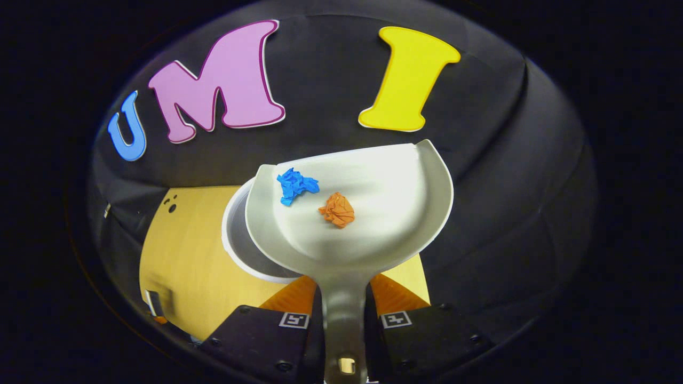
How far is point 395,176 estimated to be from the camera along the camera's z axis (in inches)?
6.65

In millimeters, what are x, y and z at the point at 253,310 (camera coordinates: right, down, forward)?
(-47, 68, 61)

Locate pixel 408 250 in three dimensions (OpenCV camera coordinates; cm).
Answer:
(5.2, 4.8, 11.9)

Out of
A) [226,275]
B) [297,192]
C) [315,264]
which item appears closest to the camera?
[315,264]

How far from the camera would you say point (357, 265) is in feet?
0.418

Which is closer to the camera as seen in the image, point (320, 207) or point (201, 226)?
point (320, 207)

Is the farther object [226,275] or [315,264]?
[226,275]

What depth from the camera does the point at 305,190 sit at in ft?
0.607

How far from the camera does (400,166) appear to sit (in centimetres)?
17.0

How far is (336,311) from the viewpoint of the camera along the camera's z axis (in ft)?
0.271

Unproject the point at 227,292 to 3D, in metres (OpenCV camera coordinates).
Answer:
(-0.295, 0.278, 0.293)

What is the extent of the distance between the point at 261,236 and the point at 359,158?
134 mm

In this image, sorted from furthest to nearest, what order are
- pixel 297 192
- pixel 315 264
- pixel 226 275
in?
1. pixel 226 275
2. pixel 297 192
3. pixel 315 264

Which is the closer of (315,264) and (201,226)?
(315,264)

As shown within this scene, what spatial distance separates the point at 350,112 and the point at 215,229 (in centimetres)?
48.9

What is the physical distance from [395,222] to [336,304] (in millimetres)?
96

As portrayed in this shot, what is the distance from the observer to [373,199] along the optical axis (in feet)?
0.546

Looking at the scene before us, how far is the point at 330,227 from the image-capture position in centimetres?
16.0

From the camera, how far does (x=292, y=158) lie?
0.343 meters

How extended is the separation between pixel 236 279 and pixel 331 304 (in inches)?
14.97

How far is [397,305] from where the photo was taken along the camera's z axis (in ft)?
0.245

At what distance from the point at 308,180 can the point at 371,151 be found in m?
0.079

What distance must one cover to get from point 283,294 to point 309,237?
0.239 feet
